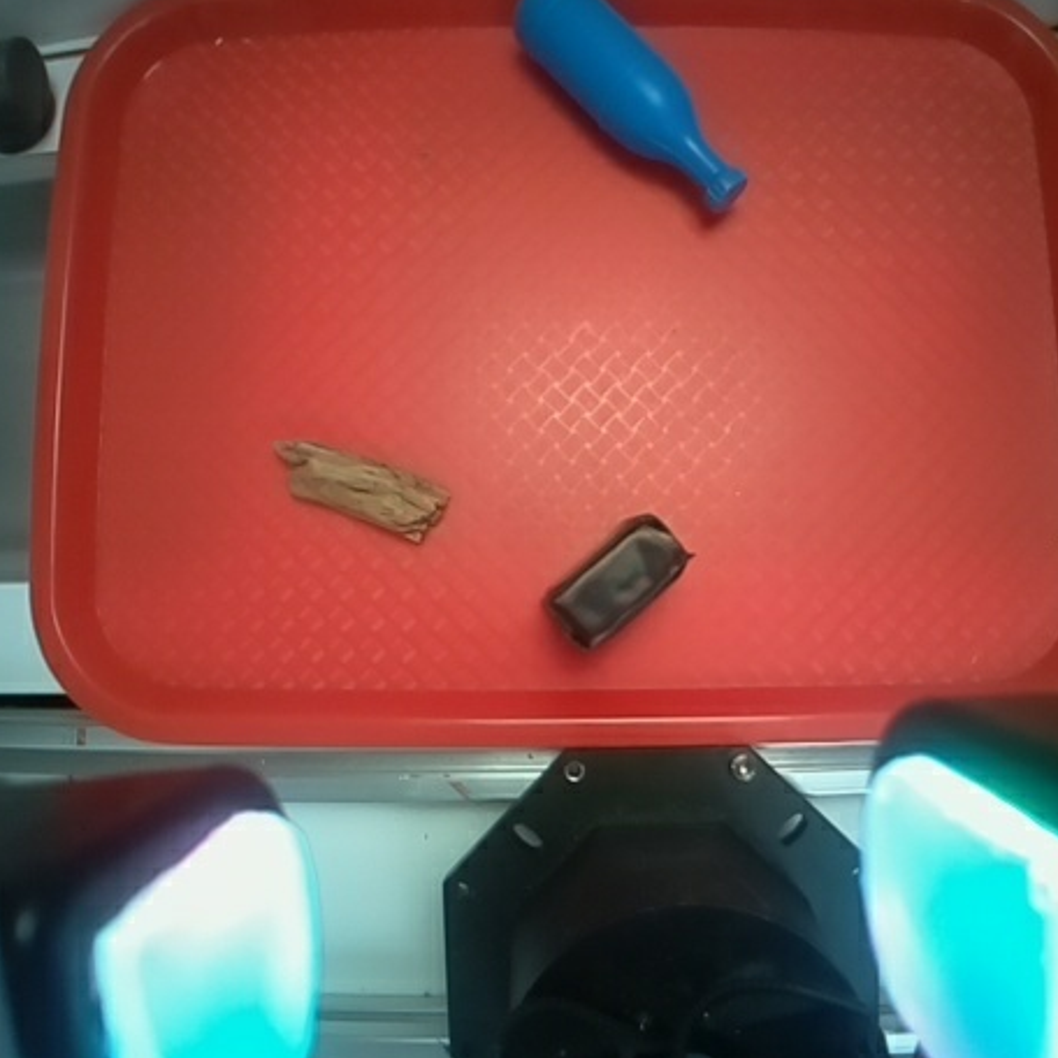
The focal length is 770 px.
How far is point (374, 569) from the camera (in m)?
0.277
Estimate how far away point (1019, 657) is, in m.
0.280
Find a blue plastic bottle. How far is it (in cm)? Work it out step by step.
Location: (571, 33)
Endpoints: (600, 124), (662, 62)
Span in pixels = √((662 - 600)² + (124 - 62)²) = 88 px
True span ≈ 3.1 cm
Depth = focal length · true span / span in pixels = 770 · 3.1 / 88 = 27.1 cm
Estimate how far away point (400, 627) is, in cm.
27.6
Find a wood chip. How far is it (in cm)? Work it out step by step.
Location: (374, 493)
Endpoints: (278, 456), (438, 518)
Span in pixels = √((438 - 278)² + (518 - 456)²) = 172 px
True span ≈ 6.4 cm
Depth = focal length · true span / span in pixels = 770 · 6.4 / 172 = 28.7 cm
